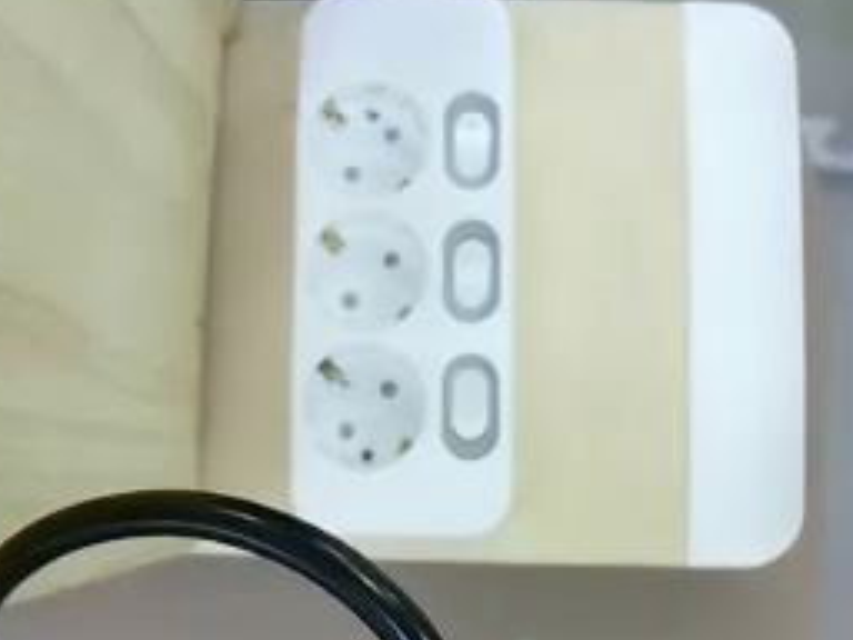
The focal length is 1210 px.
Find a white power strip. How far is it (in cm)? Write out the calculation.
Location: (404, 348)
Endpoints: (294, 261), (514, 261)
Apparent size = 514 - 294 = 220 px
Physical size ≈ 6.9 cm
Depth = focal length * physical size / apparent size = 1210 * 6.9 / 220 = 38.0 cm
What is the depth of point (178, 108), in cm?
36.0
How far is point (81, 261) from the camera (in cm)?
28.0
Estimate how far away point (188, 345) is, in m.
0.39
